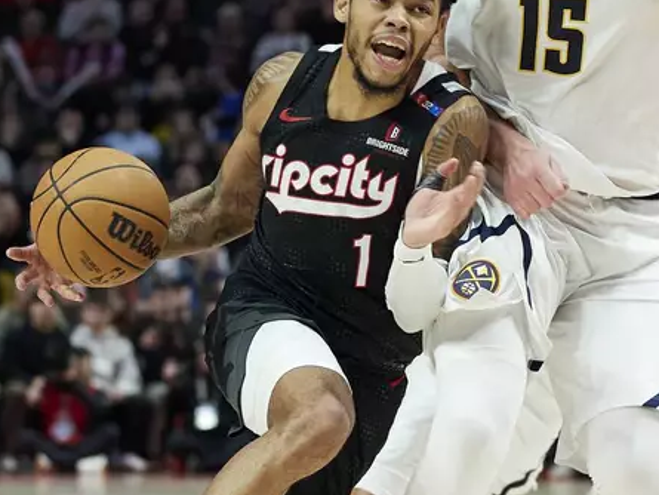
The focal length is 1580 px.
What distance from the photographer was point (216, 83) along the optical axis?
16412mm

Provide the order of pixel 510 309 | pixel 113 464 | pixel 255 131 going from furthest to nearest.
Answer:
pixel 113 464
pixel 255 131
pixel 510 309

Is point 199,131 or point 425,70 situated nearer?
point 425,70

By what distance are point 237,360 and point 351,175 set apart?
26.9 inches

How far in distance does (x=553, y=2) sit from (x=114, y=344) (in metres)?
8.78

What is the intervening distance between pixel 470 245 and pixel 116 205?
123 centimetres

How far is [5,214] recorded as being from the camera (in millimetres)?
14236

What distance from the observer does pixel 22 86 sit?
54.7 feet

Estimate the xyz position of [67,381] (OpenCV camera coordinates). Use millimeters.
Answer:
(-2109, 1079, 12815)

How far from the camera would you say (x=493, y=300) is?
4439 millimetres

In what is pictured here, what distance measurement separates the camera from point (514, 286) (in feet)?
14.7

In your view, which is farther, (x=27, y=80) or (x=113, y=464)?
(x=27, y=80)

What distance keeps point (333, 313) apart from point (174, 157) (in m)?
10.3

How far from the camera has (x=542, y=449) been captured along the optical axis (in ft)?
17.3

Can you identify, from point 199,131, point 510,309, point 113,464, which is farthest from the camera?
point 199,131

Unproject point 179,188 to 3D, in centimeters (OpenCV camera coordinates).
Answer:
(-136, -53, 1442)

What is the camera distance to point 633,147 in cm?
474

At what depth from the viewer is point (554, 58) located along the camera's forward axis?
15.5ft

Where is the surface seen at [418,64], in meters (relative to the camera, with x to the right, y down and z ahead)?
(0.28, -0.58, 5.04)

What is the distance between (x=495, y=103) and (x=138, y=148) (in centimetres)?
1071

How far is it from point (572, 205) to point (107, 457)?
8734 millimetres

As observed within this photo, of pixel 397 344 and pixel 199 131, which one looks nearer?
pixel 397 344

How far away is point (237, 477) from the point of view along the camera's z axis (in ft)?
14.6
